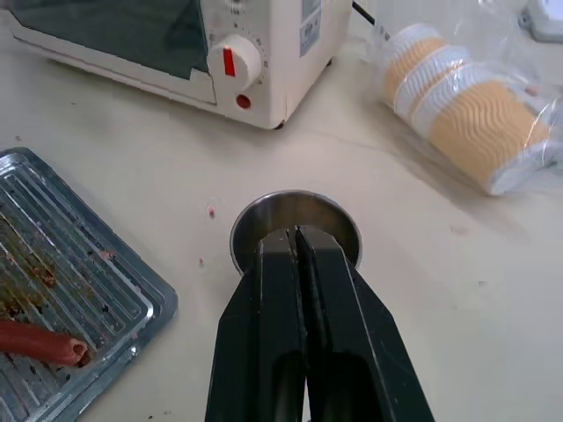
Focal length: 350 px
**Question:** Find the distance between the surface at (496,115) and the surface at (266,96). I need it in centimeters. Digits only.
**Answer:** 17.9

**Question:** Find the distance between the surface at (38,358) and the camera. I need it in centimeters. Digits only.
**Answer:** 20.6

**Question:** How far off is the surface at (430,86) from whoever took this picture (centimeters)? Digits only.
**Answer:** 29.3

**Question:** Quick check: how far is the surface at (430,86) from the surface at (556,44) (centimeters)? Digits only.
**Answer:** 28.1

**Question:** how far away is the surface at (300,309) from the camera in this shot
I need it in centimeters. Digits only.
**Answer:** 6.4

**Question:** What's the depth to the surface at (266,96) (centimeters)? Digits only.
**Answer:** 28.1

